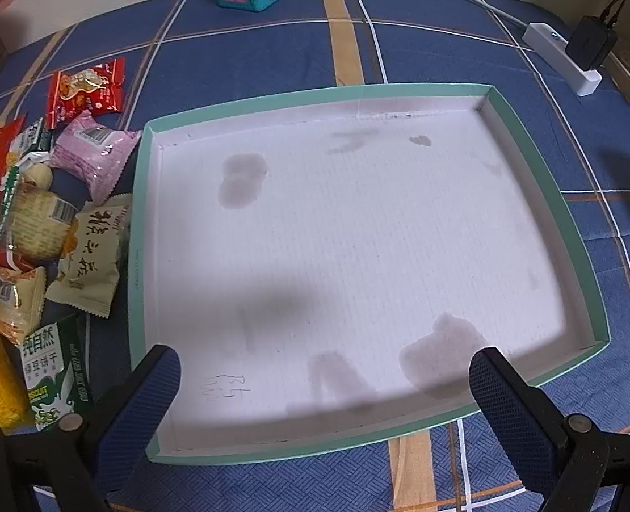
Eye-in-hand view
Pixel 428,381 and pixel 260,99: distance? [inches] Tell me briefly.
The 3D distance between pixel 428,381 and pixel 260,99 comes to 8.7 in.
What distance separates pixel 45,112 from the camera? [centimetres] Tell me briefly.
Relative to the camera, pixel 45,112 sits at a depth of 28.2 cm.
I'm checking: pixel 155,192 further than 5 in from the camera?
Yes
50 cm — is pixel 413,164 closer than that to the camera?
Yes
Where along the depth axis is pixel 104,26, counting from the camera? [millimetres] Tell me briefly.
The camera sees pixel 104,26 at a depth of 349 mm.
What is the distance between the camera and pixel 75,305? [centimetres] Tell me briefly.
Pixel 75,305 has a depth from the camera of 19.2 cm.
